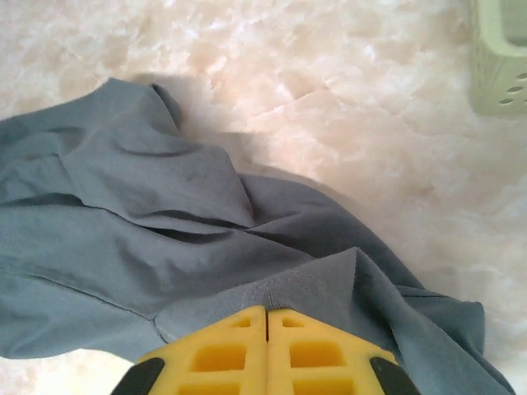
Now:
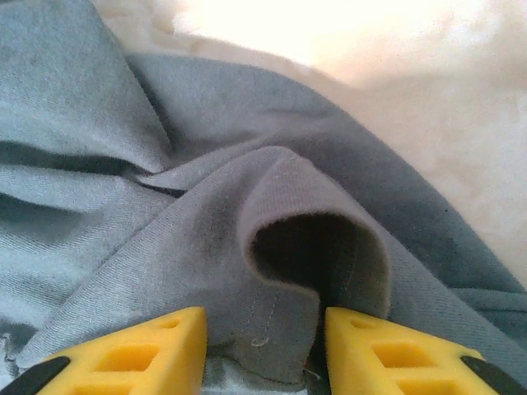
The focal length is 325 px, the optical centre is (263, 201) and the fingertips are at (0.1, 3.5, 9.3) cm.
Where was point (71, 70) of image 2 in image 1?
[218, 181]
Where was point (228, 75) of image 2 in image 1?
[283, 185]
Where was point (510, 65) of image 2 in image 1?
[410, 186]
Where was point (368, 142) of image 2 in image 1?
[349, 217]
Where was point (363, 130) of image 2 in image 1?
[347, 212]
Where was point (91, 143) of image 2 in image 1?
[221, 213]
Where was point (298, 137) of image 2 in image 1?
[316, 214]
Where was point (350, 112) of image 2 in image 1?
[340, 204]
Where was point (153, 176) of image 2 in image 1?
[250, 230]
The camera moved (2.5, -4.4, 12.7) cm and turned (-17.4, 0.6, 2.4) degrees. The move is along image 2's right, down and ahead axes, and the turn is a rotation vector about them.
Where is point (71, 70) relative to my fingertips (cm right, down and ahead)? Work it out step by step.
In image 1: (218, 181)
Lens distortion: small
With the camera's turn undone = (218, 181) rotated by (17.4, -0.6, -2.4) degrees = (208, 79)
Shift in x = 208 - 71 = 137 px
Pixels from centre = 208 - 263 = -55 px
Depth = (focal length × move right - pixels from centre × move ahead) / shift = (325 × 2.5 - (-55) × 12.7) / 137 = (812.5 - (-698.5)) / 137 = 1511 / 137 = 11.0 cm
Right of the camera = (x - centre x) × depth / focal length = (71 - 263) × 11.0 / 325 = -6.5 cm
Down from the camera = (y - centre y) × depth / focal length = (70 - 201) × 11.0 / 325 = -4.4 cm
Offset = (right, down, depth) - fingertips = (-6.5, -4.4, 11.0) - (0.1, 3.5, 9.3) = (-6.6, -7.9, 1.7) cm
Between the fingers? no
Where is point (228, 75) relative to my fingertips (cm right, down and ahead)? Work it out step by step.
In image 1: (283, 185)
Lens distortion: small
With the camera's turn undone = (283, 185) rotated by (17.4, -0.6, -2.4) degrees = (278, 81)
Shift in x = 278 - 228 = 50 px
Pixels from centre = 278 - 263 = 15 px
Depth = (focal length × move right - pixels from centre × move ahead) / shift = (325 × 2.5 - 15 × 12.7) / 50 = (812.5 - 190.5) / 50 = 622 / 50 = 12.4 cm
Right of the camera = (x - centre x) × depth / focal length = (228 - 263) × 12.4 / 325 = -1.3 cm
Down from the camera = (y - centre y) × depth / focal length = (75 - 201) × 12.4 / 325 = -4.8 cm
Offset = (right, down, depth) - fingertips = (-1.3, -4.8, 12.4) - (0.1, 3.5, 9.3) = (-1.4, -8.3, 3.1) cm
Between the fingers? no
